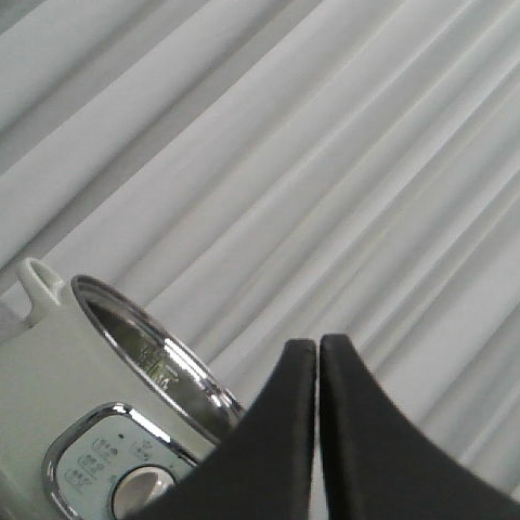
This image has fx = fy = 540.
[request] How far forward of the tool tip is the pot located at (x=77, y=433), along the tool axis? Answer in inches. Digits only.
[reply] 6.9
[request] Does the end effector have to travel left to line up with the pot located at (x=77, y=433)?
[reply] yes
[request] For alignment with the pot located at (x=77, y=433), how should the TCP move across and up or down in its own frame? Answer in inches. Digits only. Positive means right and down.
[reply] -5.8, 6.7
